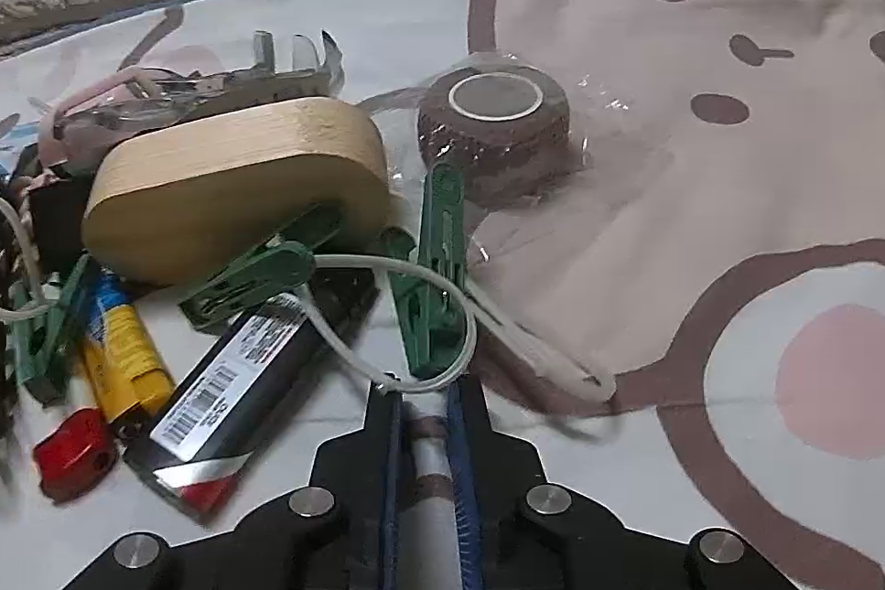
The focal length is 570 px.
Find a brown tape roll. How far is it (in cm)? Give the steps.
Position in the image: (487, 120)
Endpoints: (417, 134), (568, 134)
Size in the image = 568 - 417 = 151 px
True size ~ 4.5 cm
Depth = focal length * true size / size in the image = 570 * 4.5 / 151 = 17.0 cm
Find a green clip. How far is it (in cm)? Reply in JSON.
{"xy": [283, 260], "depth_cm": 13.4}
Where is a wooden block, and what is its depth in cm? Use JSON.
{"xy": [181, 198], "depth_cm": 13.4}
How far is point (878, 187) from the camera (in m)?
0.145
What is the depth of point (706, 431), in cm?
10.6
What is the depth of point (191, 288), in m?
0.151
